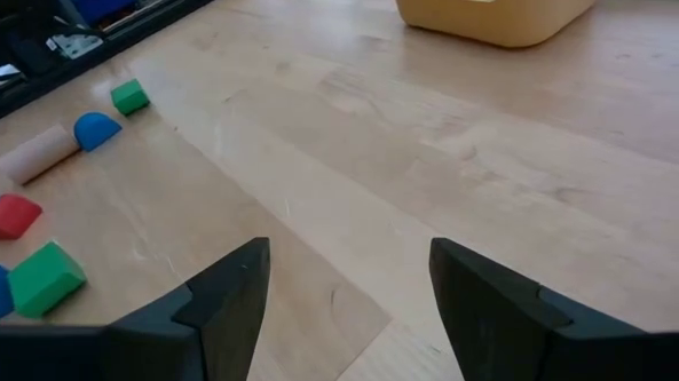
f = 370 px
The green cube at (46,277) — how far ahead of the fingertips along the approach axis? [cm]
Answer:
around 8.0 centimetres
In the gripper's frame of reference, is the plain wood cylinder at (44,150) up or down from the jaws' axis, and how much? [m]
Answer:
0.030 metres down
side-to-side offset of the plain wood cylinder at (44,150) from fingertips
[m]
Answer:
0.253 metres left
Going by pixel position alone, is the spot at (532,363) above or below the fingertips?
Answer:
below
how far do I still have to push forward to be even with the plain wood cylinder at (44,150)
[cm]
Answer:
around 22.5 centimetres
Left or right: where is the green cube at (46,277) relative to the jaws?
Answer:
left
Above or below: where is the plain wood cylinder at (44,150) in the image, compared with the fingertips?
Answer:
above
